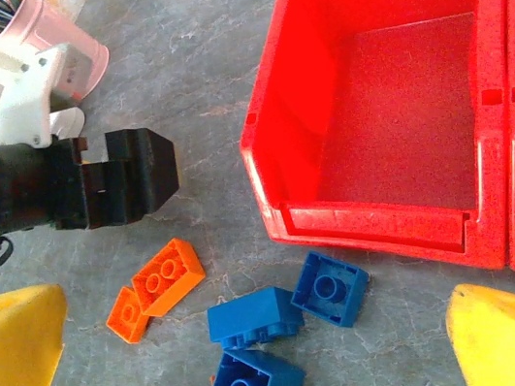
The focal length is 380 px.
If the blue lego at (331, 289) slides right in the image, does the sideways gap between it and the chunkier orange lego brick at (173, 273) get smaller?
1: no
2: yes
1
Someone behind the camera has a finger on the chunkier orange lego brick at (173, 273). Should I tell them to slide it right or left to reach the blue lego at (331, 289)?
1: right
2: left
1
